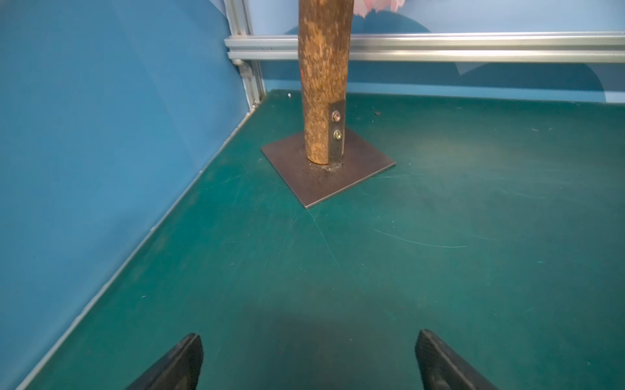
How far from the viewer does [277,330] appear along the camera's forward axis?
7.20 inches

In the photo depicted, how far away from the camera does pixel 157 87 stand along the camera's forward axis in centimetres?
31.2

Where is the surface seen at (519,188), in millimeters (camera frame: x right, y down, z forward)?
(243, -14, 252)

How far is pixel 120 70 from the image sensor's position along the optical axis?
0.267 meters

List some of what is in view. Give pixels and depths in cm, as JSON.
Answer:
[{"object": "tree trunk", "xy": [325, 80], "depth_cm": 22.8}, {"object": "metal base plate", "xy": [325, 175], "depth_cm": 29.6}]

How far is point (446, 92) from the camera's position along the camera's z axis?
424 mm

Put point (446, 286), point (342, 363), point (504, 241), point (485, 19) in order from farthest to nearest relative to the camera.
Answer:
point (485, 19) → point (504, 241) → point (446, 286) → point (342, 363)

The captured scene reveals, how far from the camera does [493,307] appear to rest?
7.09 inches

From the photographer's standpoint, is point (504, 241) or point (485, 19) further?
point (485, 19)

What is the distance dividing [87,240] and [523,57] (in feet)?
2.113

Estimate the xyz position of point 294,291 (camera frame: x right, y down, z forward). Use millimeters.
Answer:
(-14, 78, 202)

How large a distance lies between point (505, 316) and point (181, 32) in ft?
1.669

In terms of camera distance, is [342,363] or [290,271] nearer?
[342,363]

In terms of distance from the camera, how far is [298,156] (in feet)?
1.064

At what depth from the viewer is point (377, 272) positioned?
0.204 meters

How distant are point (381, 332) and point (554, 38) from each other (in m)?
0.473

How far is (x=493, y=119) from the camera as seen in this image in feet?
1.147

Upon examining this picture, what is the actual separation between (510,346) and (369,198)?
166 mm
